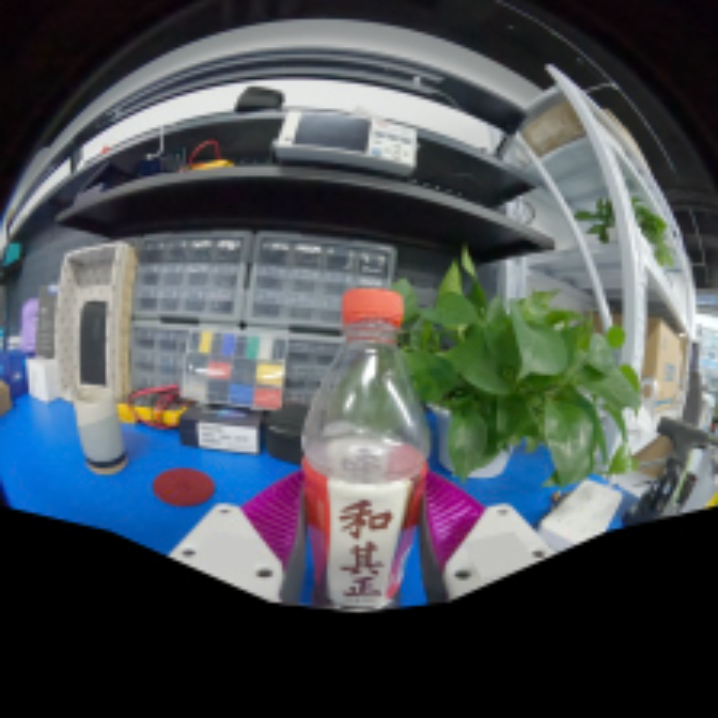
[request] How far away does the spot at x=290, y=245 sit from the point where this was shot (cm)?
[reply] Roughly 49.2 cm from the viewpoint.
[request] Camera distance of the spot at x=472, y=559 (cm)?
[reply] I'd estimate 6.2 cm.
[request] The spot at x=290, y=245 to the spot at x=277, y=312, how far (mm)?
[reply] Approximately 132 mm.
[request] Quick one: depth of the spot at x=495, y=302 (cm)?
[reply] Depth: 40.6 cm.
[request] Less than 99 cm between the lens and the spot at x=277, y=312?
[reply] yep
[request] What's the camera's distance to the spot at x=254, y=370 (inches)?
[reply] The camera is 18.2 in from the spot at x=254, y=370.
